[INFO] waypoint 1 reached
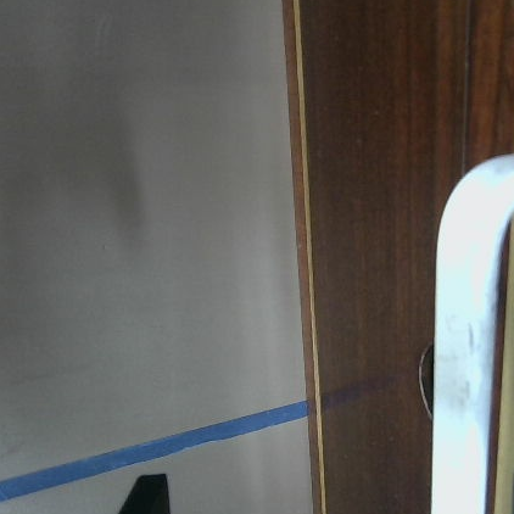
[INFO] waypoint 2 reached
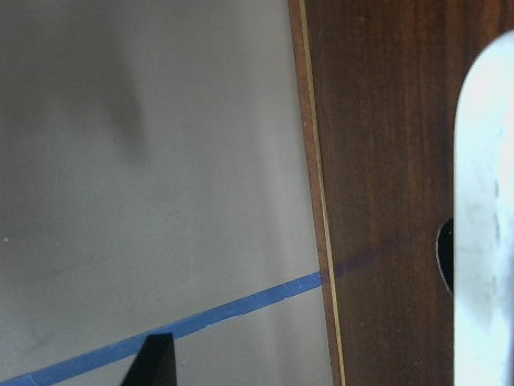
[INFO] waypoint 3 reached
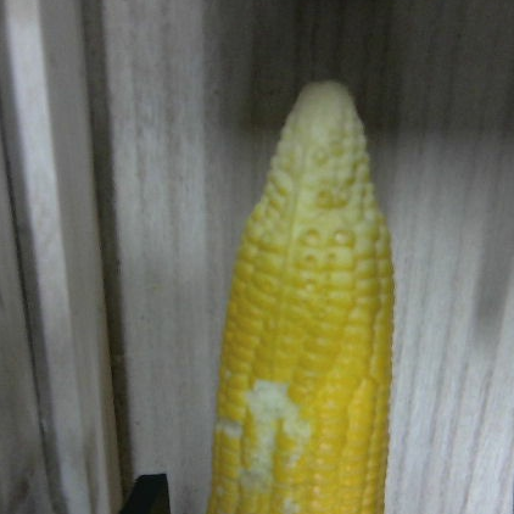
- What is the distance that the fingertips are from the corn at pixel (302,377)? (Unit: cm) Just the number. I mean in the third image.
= 7
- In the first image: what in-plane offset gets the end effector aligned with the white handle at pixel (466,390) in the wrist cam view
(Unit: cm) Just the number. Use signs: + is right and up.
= [3, 3]
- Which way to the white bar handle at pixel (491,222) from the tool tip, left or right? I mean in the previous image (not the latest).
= right
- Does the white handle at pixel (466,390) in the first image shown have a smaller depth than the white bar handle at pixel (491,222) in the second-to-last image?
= No
